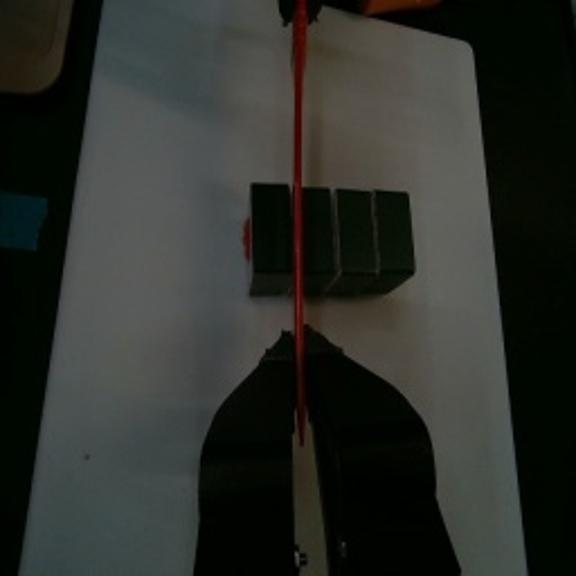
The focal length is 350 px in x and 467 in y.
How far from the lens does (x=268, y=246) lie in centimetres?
16.1

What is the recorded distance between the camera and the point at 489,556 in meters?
0.177

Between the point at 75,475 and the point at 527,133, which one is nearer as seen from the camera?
the point at 75,475

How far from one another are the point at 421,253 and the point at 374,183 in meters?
0.044

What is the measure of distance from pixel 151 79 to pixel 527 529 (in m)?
0.286

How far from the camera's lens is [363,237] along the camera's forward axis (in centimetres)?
16.6

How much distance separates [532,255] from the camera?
0.225 metres

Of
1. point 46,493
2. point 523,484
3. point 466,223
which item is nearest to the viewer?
point 46,493

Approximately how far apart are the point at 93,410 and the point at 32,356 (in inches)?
1.44

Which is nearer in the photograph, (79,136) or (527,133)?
(79,136)

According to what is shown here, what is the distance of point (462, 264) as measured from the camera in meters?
0.215

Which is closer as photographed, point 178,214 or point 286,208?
point 286,208

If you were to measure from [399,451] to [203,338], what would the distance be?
127mm

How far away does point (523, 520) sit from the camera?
7.24 inches

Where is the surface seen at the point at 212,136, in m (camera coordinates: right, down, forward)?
(-0.046, -0.069, 0.207)

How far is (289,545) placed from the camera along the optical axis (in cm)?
6.7

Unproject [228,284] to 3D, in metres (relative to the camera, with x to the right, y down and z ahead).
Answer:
(-0.033, -0.002, 0.188)

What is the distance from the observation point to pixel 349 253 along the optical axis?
16.4 cm

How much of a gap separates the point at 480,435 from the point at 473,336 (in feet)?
0.139

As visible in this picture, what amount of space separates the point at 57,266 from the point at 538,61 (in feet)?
1.153

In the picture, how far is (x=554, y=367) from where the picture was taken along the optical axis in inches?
8.21

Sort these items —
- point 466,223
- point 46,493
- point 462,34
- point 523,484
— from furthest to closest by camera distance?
point 462,34 → point 466,223 → point 523,484 → point 46,493

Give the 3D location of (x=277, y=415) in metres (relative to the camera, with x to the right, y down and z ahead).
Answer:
(-0.003, 0.022, 0.082)
